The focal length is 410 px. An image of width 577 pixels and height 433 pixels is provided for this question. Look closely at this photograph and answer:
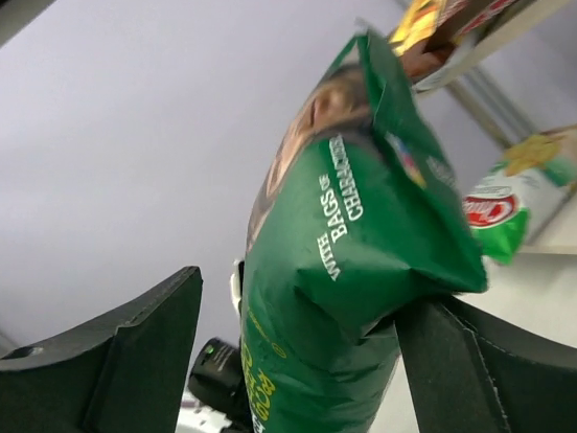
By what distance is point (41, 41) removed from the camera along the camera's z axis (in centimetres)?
76.2

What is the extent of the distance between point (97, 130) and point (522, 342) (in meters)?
0.821

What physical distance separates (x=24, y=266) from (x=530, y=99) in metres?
1.023

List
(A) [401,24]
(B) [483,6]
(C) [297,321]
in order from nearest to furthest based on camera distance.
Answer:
(C) [297,321] → (B) [483,6] → (A) [401,24]

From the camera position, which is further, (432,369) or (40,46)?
(40,46)

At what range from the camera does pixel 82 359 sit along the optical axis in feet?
0.235

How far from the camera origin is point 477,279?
0.102m

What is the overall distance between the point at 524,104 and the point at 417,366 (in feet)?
2.915

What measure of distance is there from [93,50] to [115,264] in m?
0.401

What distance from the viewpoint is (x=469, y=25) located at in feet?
1.167

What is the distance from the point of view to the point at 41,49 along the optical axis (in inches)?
29.99

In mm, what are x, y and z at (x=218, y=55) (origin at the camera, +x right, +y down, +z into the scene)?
(-135, -312, 805)

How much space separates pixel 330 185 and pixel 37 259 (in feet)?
2.600

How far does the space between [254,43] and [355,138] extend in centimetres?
77.4

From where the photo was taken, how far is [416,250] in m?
0.101

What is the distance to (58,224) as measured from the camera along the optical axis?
0.754 m

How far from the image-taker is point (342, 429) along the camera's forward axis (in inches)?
6.04

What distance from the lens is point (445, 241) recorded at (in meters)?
0.105

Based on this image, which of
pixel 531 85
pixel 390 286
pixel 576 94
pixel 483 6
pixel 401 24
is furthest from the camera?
pixel 531 85

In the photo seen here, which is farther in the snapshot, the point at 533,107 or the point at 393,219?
the point at 533,107

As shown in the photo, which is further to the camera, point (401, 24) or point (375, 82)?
point (401, 24)

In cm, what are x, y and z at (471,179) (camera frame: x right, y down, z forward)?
(39.5, -8.0, 87.0)

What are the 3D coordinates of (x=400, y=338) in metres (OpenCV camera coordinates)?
(0.038, 0.041, 0.135)
